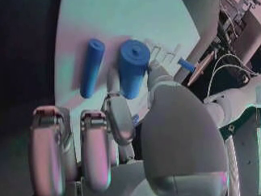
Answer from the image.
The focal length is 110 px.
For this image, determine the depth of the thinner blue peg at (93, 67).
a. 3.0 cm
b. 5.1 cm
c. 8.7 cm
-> c
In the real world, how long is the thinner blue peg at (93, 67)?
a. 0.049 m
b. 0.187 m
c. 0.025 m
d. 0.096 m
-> a
